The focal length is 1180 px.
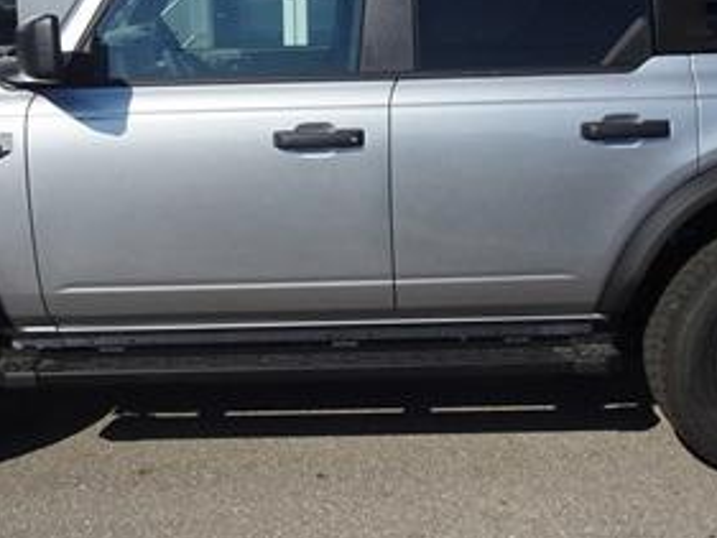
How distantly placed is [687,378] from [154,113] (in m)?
1.88

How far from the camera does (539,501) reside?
3783 millimetres

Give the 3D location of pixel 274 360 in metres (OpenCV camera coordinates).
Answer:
(-0.27, 0.29, 3.80)

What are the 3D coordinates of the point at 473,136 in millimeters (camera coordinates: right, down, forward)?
(359, -417, 3697)

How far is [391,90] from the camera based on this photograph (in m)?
3.71

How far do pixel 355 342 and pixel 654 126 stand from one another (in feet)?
3.85

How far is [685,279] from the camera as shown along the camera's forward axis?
3.84m

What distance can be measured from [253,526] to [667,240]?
156 centimetres

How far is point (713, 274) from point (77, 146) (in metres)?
2.04

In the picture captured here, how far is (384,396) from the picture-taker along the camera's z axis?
4585 mm

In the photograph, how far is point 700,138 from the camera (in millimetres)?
3749

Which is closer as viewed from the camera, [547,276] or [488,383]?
[547,276]

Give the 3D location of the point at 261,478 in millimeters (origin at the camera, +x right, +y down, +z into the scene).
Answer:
(-321, 687, 3946)

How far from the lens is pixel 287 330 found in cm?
387

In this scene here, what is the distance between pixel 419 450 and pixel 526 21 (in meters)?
1.50

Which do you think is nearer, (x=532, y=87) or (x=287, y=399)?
(x=532, y=87)

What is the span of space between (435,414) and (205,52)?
5.26ft

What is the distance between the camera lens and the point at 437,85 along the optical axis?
3731 mm

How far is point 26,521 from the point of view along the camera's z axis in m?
3.66

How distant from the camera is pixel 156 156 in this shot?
3.65 m

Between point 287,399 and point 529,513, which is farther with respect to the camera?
point 287,399
